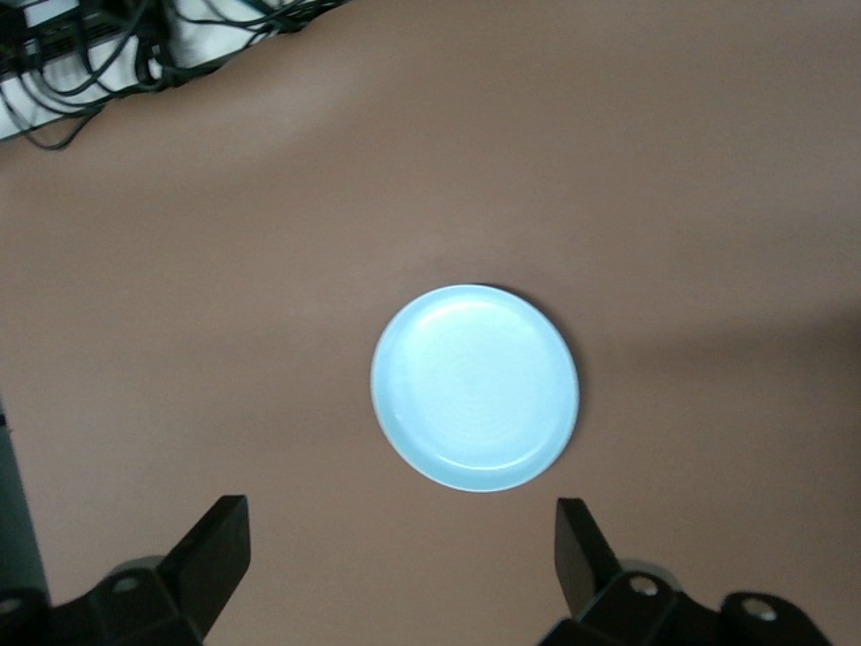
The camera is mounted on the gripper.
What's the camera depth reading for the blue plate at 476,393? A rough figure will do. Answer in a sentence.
The camera is 0.47 m from the blue plate at 476,393.

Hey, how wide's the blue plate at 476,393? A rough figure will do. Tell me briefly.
Just about 0.18 m.

